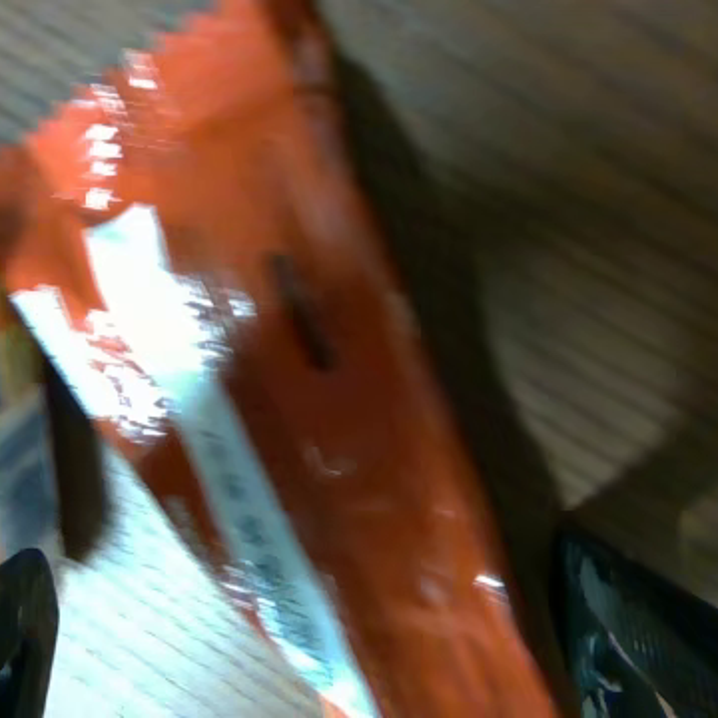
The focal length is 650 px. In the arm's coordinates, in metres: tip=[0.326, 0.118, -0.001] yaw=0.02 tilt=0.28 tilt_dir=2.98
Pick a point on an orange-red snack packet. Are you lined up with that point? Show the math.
Orange-red snack packet: pixel (176, 230)
Going straight down, the gripper lands at: (286, 594)
Error right in the image ≈ -0.012 m
Error up in the image ≈ 0.053 m
Image right, in the arm's axes = (cos(yaw), sin(yaw)) = (cos(0.02), sin(0.02)) = (1.000, 0.020)
Image up, in the arm's axes = (-sin(yaw), cos(yaw)) = (-0.020, 1.000)
Move = error right * image right + error up * image up = -0.012 * (1.000, 0.020) + 0.053 * (-0.020, 1.000) = (-0.013, 0.053) m
Target = tip + move = (0.326, 0.118) + (-0.013, 0.053) = (0.313, 0.171) m
Length of the move = sqrt((-0.013)^2 + 0.053^2) = 0.055 m
Lined up (within 0.02 m)? 0.055 >= 0.02, so no
